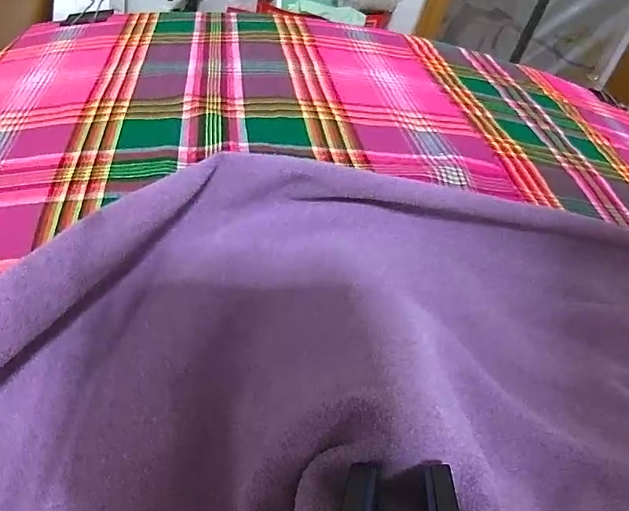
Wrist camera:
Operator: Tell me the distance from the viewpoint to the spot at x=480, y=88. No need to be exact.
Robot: 41 centimetres
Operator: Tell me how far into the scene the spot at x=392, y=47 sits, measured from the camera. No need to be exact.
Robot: 44 centimetres
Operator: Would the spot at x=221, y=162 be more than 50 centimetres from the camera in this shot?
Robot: No
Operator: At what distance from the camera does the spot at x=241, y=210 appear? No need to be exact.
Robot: 21 centimetres
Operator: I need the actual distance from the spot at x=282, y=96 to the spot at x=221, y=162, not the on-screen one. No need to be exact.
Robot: 13 centimetres
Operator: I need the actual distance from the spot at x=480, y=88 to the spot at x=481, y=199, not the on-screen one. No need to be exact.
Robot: 22 centimetres
